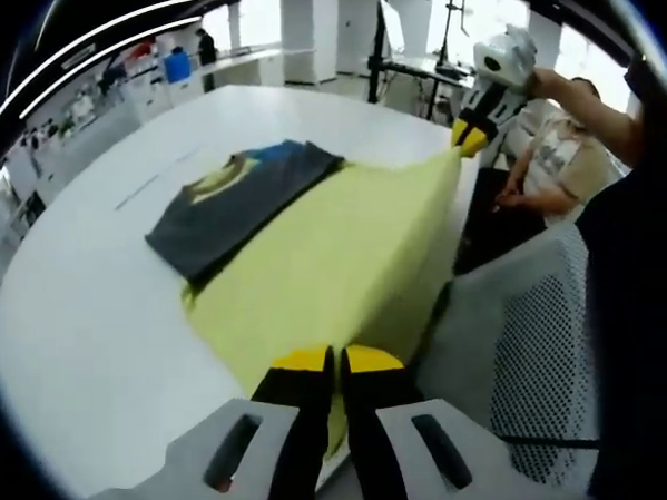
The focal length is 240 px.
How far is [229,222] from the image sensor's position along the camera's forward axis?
11.70 inches

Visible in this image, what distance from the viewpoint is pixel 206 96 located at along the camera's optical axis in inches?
30.98

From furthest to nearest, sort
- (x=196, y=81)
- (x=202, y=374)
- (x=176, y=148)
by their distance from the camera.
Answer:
(x=196, y=81) → (x=176, y=148) → (x=202, y=374)

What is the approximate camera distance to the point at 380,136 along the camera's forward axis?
1.575 feet

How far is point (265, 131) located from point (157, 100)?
2.043m

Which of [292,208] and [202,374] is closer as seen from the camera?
[202,374]

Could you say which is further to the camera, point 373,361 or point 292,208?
point 292,208

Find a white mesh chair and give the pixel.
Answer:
(526, 361)

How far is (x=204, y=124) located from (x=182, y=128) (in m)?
0.090

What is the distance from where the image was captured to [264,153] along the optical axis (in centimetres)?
40.7

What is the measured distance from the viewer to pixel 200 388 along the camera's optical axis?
0.593 ft

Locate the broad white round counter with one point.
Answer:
(90, 305)

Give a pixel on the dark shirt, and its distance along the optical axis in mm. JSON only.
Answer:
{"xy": [235, 195], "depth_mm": 330}

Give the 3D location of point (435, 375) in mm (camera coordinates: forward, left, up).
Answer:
(185, -96, -119)

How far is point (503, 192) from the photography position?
0.836 metres

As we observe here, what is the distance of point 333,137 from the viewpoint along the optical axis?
0.468 meters

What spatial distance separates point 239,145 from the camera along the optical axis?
45.4 cm

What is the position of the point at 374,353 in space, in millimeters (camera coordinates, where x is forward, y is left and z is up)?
(102, -19, -48)

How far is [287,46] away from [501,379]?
4.760m

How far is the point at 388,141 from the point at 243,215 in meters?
0.345
